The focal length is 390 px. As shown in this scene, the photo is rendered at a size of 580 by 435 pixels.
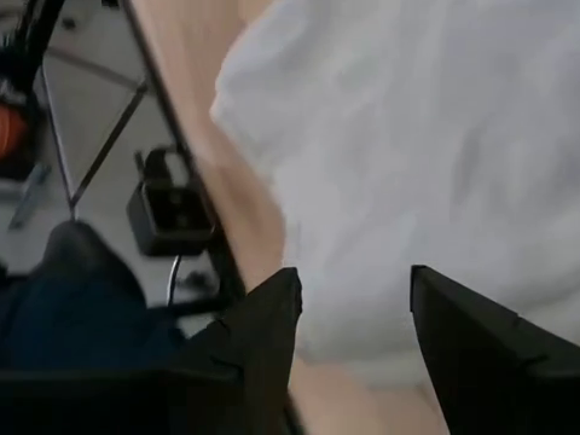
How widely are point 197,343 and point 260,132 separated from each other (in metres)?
0.21

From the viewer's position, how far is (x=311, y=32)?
23.4 cm

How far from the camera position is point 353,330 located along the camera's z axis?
17.0 cm

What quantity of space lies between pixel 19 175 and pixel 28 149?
18.5 cm

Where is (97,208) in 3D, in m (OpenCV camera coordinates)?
(-1.044, -0.049, 2.223)

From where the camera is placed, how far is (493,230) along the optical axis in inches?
6.07

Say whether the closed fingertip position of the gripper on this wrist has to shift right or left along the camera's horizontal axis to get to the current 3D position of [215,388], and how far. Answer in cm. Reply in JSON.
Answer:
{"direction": "left", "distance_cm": 2.8}

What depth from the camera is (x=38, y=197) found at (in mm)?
2709

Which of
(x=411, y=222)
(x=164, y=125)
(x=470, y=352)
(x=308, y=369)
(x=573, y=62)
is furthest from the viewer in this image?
(x=164, y=125)

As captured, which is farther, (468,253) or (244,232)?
(244,232)

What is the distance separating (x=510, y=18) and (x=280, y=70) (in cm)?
13.4

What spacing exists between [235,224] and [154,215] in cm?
5.2

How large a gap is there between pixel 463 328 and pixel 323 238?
0.14 meters

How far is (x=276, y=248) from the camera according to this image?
0.25 m

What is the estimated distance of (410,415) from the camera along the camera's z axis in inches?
7.11

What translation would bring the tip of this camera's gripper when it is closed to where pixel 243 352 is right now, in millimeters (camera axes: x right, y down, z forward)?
(-27, 2, -47)

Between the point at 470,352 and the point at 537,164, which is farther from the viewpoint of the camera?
the point at 537,164

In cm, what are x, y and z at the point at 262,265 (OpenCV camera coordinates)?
(-1.7, 3.1, 25.4)

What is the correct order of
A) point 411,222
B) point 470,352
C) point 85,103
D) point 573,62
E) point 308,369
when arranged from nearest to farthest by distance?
point 470,352 < point 573,62 < point 411,222 < point 308,369 < point 85,103

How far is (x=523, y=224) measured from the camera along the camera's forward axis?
0.15 meters

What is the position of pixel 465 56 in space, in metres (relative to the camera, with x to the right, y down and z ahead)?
(0.079, -0.072, 0.169)

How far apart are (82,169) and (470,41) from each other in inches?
100.18

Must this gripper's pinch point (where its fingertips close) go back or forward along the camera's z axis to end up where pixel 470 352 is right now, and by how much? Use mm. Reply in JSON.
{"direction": "back", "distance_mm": 40}

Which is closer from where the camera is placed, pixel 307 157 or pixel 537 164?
pixel 537 164

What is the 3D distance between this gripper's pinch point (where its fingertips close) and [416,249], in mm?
76

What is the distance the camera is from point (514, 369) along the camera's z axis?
0.06m

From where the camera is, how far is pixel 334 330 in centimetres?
17.2
